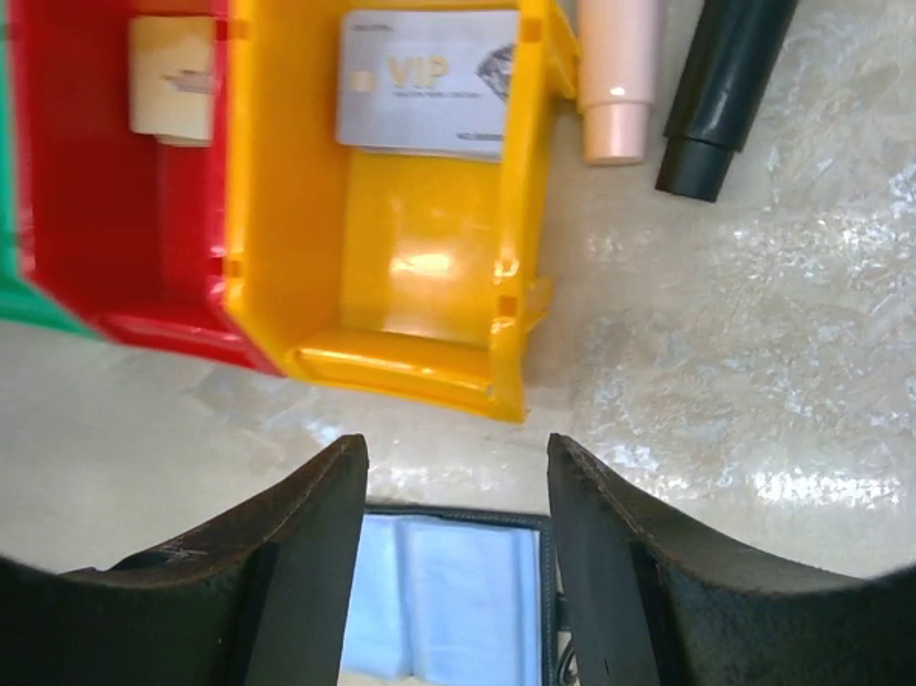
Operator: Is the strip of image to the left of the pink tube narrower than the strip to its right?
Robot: no
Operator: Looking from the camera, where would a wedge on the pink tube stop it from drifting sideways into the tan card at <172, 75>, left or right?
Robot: left
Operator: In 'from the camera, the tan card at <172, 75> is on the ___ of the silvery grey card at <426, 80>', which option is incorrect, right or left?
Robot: right
